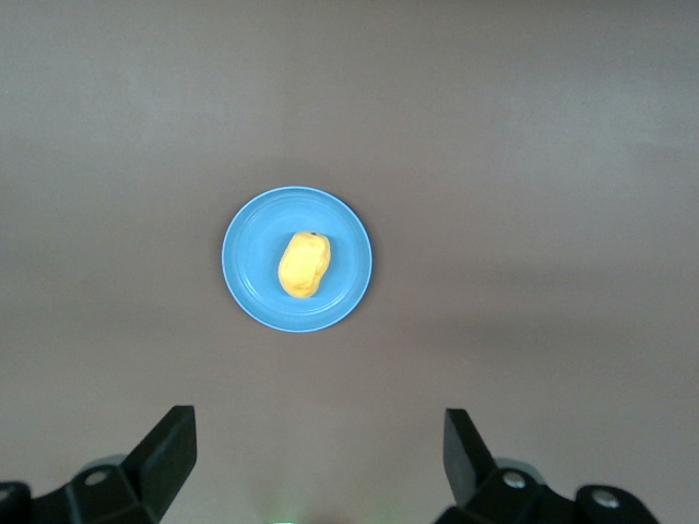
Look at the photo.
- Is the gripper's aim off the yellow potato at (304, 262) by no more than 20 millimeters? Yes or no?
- No
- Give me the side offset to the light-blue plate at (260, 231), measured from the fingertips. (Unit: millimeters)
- 108 millimeters to the left
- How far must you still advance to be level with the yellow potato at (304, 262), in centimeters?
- 37.6 centimeters
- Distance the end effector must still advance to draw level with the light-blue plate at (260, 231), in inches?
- 16.3 inches
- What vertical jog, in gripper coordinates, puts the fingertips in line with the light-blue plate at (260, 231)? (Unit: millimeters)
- 55 millimeters up
